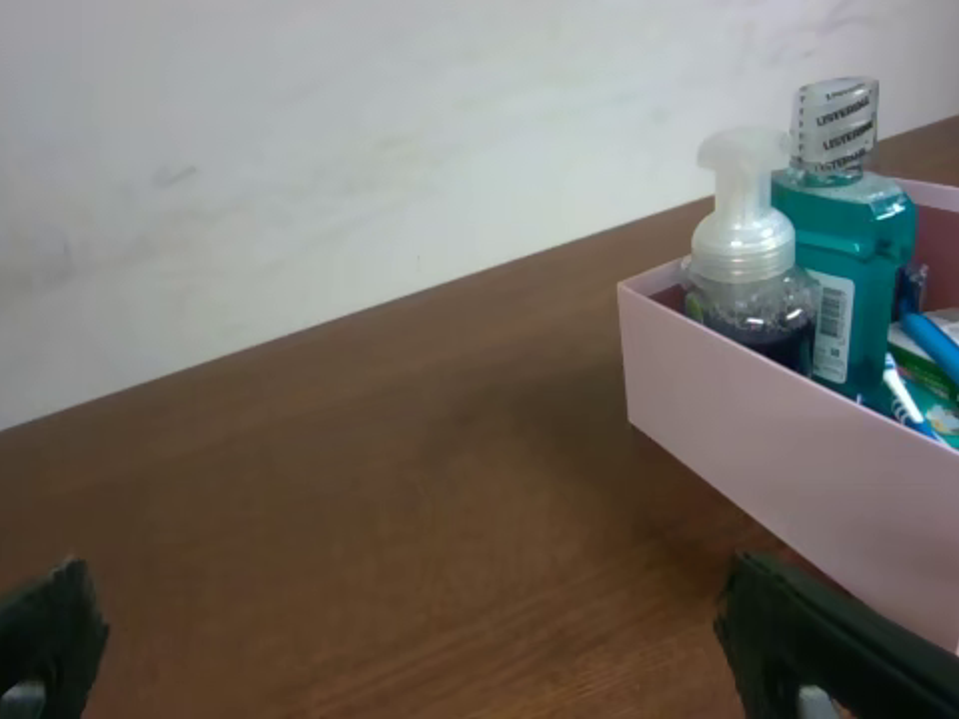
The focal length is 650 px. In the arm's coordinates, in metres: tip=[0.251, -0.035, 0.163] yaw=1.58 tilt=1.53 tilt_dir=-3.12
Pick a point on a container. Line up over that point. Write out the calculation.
Container: pixel (924, 526)
Spot straight below the gripper: below the picture
Gap right in the picture ~ 0.150 m
Gap up in the picture ~ 0.098 m
Picture right, in the arm's axes = (cos(yaw), sin(yaw)) = (cos(1.58), sin(1.58)) = (-0.009, 1.000)
Picture up, in the arm's axes = (-sin(yaw), cos(yaw)) = (-1.000, -0.009)
Move = gap right * picture right + gap up * picture up = 0.150 * (-0.009, 1.000) + 0.098 * (-1.000, -0.009) = (-0.099, 0.149) m
Target = tip + move = (0.251, -0.035) + (-0.099, 0.149) = (0.152, 0.114) m
Length of the move = sqrt((-0.099)**2 + 0.149**2) = 0.179 m
Lined up before the move (within 0.02 m)? 0.179 >= 0.02, so no
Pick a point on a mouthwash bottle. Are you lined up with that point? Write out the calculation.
Mouthwash bottle: pixel (848, 208)
Spot straight below the gripper: below the picture
Gap right in the picture ~ 0.180 m
Gap up in the picture ~ 0.207 m
Picture right, in the arm's axes = (cos(yaw), sin(yaw)) = (cos(1.58), sin(1.58)) = (-0.009, 1.000)
Picture up, in the arm's axes = (-sin(yaw), cos(yaw)) = (-1.000, -0.009)
Move = gap right * picture right + gap up * picture up = 0.180 * (-0.009, 1.000) + 0.207 * (-1.000, -0.009) = (-0.209, 0.178) m
Target = tip + move = (0.251, -0.035) + (-0.209, 0.178) = (0.042, 0.143) m
Length of the move = sqrt((-0.209)**2 + 0.178**2) = 0.275 m
Lined up (within 0.02 m)? 0.275 >= 0.02, so no
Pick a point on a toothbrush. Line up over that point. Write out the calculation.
Toothbrush: pixel (898, 388)
Spot straight below the gripper: below the picture
Gap right in the picture ~ 0.214 m
Gap up in the picture ~ 0.210 m
Picture right, in the arm's axes = (cos(yaw), sin(yaw)) = (cos(1.58), sin(1.58)) = (-0.009, 1.000)
Picture up, in the arm's axes = (-sin(yaw), cos(yaw)) = (-1.000, -0.009)
Move = gap right * picture right + gap up * picture up = 0.214 * (-0.009, 1.000) + 0.210 * (-1.000, -0.009) = (-0.212, 0.212) m
Target = tip + move = (0.251, -0.035) + (-0.212, 0.212) = (0.039, 0.177) m
Length of the move = sqrt((-0.212)**2 + 0.212**2) = 0.300 m
Lined up before the move (within 0.02 m)? 0.300 >= 0.02, so no
